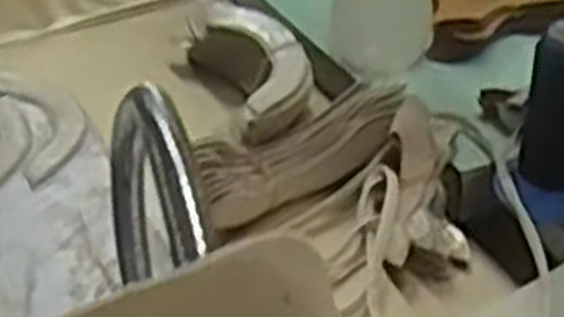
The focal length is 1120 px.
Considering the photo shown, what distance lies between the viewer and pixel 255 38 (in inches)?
32.02

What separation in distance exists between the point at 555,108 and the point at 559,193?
5.3 centimetres

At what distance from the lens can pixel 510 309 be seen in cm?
61.1

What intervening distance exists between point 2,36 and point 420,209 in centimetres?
42.9

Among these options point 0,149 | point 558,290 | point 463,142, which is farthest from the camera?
point 0,149

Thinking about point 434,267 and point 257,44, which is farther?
point 257,44

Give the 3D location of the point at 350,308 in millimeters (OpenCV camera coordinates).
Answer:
(39, 85, 638)

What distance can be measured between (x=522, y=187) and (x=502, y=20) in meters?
0.208

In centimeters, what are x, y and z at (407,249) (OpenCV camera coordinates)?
(7.4, 5.4, 66.1)

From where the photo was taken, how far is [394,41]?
79.9 centimetres

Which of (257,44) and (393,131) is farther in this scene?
(257,44)

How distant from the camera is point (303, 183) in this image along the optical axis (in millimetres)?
727

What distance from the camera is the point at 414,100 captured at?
2.329 ft

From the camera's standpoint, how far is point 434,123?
709mm

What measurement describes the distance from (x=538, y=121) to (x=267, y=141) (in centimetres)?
18.4

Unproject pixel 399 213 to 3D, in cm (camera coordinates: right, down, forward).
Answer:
(7.1, 3.3, 67.5)

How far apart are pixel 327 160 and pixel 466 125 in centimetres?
9.3

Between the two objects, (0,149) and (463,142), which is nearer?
(463,142)

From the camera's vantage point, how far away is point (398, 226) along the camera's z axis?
0.671m

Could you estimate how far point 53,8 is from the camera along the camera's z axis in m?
0.963

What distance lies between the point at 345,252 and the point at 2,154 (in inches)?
10.56

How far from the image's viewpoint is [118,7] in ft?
3.131

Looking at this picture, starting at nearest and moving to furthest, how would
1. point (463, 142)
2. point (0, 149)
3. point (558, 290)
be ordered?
point (558, 290) < point (463, 142) < point (0, 149)
